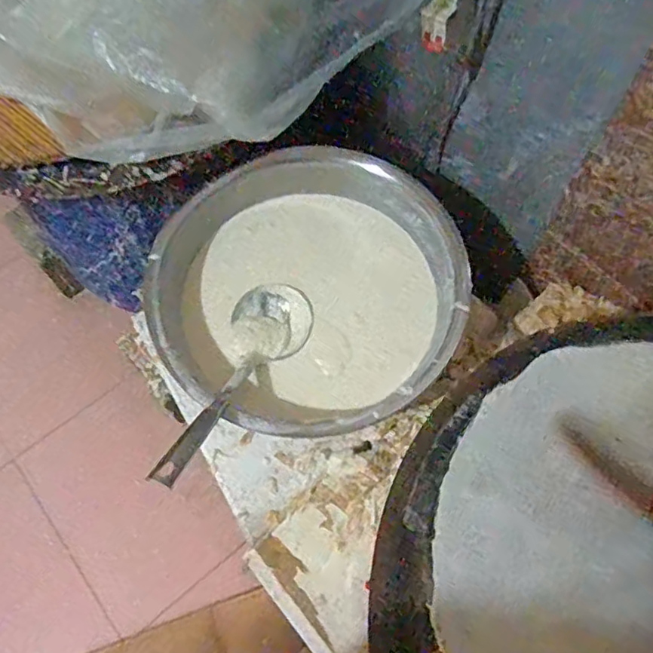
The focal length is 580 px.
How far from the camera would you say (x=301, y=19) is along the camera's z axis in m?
0.746

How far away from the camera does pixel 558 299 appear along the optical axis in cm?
83.1

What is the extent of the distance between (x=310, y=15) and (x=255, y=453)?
57.3cm

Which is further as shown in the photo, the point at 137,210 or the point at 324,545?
the point at 137,210

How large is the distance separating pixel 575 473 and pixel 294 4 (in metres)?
0.647

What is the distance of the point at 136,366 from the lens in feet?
3.795

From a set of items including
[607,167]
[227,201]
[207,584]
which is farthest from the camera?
[207,584]

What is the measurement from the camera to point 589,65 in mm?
722

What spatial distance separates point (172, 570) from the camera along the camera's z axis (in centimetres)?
114.8

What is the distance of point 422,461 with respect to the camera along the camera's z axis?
493 mm

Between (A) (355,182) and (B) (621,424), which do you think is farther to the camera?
(A) (355,182)

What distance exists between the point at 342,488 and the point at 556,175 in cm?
51.6

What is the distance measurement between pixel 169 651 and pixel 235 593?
0.512ft

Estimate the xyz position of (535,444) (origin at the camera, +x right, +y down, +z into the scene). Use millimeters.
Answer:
(176, 99, 485)

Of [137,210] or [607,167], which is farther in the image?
[137,210]

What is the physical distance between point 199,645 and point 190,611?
0.064m

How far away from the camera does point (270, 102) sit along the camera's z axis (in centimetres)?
76.9

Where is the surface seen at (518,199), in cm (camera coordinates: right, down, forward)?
(28.0, -18.5, 84.2)

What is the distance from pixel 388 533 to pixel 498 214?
552 mm

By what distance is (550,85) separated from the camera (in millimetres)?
755

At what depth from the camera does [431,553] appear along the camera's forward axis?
45.4 cm

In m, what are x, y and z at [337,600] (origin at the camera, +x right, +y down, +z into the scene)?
(0.013, 0.326, 0.685)

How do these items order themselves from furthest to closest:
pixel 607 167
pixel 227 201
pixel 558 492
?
pixel 227 201, pixel 607 167, pixel 558 492
